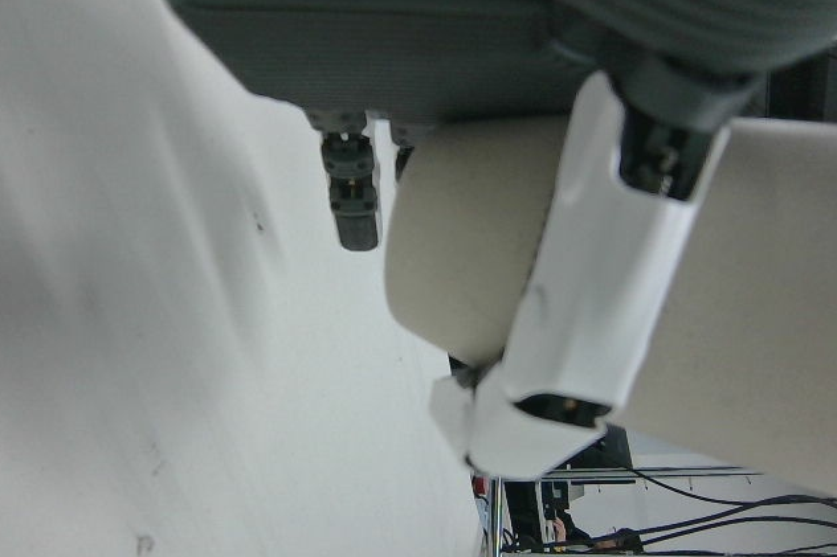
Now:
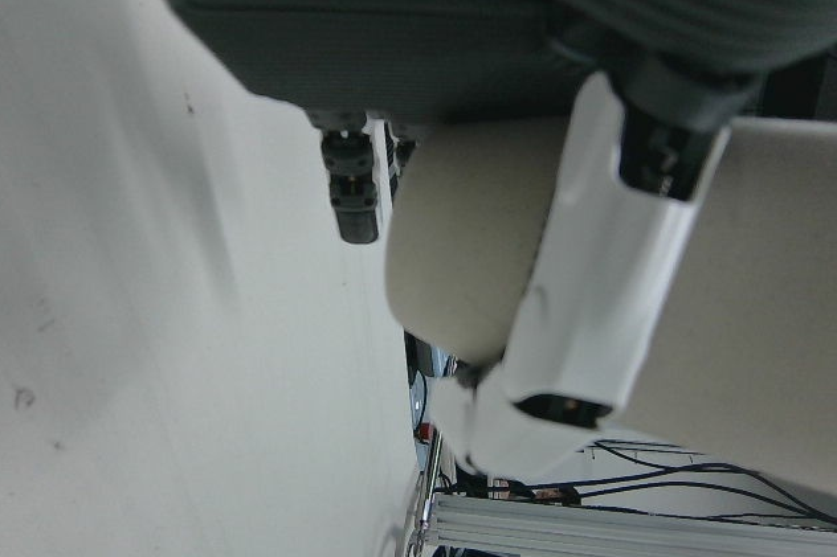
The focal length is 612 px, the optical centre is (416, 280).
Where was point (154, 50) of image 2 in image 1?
[225, 180]
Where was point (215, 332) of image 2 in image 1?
[295, 436]
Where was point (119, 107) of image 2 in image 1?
[202, 242]
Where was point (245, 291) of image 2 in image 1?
[317, 389]
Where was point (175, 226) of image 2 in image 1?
[255, 342]
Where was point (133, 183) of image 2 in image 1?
[218, 310]
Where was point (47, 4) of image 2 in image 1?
[138, 162]
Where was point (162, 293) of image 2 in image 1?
[249, 410]
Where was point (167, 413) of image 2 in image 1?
[262, 528]
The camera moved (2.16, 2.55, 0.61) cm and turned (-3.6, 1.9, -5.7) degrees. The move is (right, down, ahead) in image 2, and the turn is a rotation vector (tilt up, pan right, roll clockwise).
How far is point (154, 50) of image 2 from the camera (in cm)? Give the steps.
Same point in image 1: (225, 180)
Lens distortion: small
Without the rotation = (225, 180) rotated by (3.6, -1.9, 5.7) degrees = (213, 119)
Shift in y = 119 - 50 = 69 px
Pixels from centre = 119 - 280 = -161 px
Depth = (focal length × move down - pixels from centre × move ahead) / shift = (612 × 2.55 - (-161) × 0.61) / 69 = (1560.6 - (-98.21)) / 69 = 1658.81 / 69 = 24.0 cm
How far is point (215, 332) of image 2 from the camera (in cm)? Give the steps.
Same point in image 1: (295, 436)
Lens distortion: small
Without the rotation = (295, 436) rotated by (3.6, -1.9, 5.7) degrees = (263, 383)
Shift in y = 383 - 332 = 51 px
Pixels from centre = 383 - 280 = 103 px
Depth = (focal length × move down - pixels from centre × move ahead) / shift = (612 × 2.55 - 103 × 0.61) / 51 = (1560.6 - 62.83) / 51 = 1497.77 / 51 = 29.4 cm
